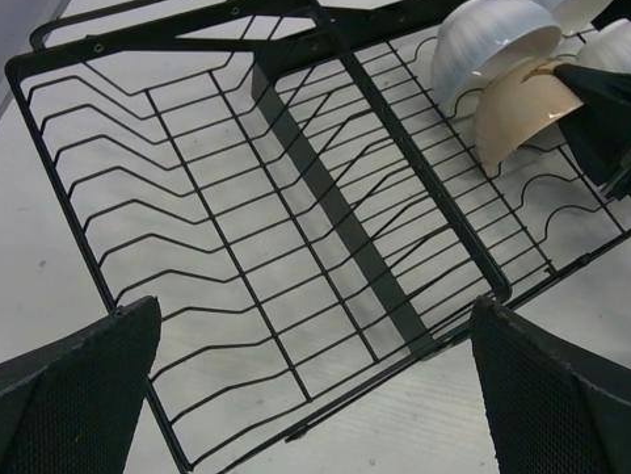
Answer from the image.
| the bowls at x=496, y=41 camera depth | 40 centimeters |
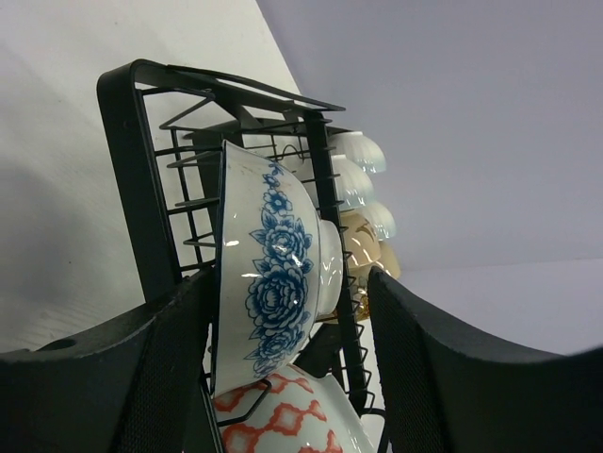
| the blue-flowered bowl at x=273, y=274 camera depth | 13 centimeters |
